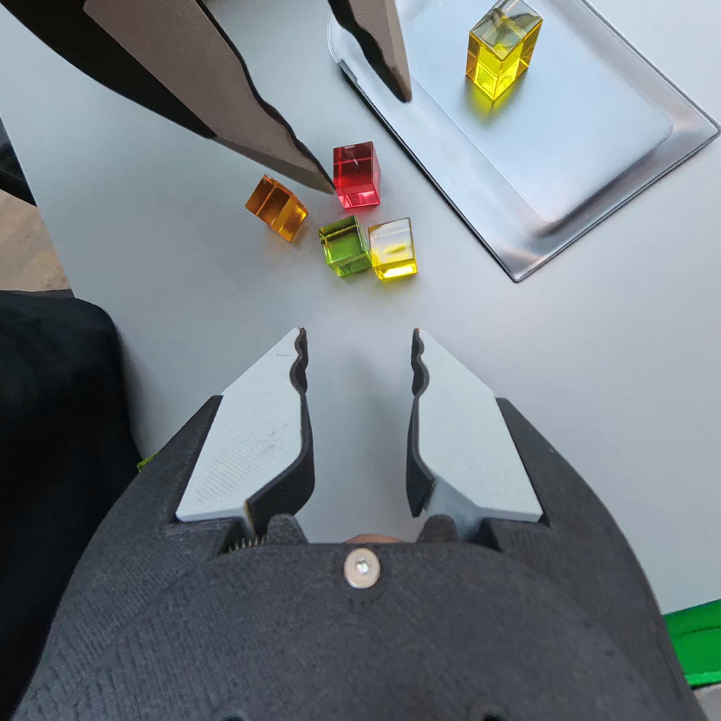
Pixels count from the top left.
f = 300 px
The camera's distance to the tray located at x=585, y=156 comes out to 16.5 centimeters.
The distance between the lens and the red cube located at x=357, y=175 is 17.9 centimeters.
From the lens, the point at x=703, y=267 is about 15.5 centimeters away.
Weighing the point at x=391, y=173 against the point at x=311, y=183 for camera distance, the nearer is the point at x=311, y=183.
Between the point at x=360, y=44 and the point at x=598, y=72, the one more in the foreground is the point at x=360, y=44.
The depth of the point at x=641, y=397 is 16.2 centimeters.
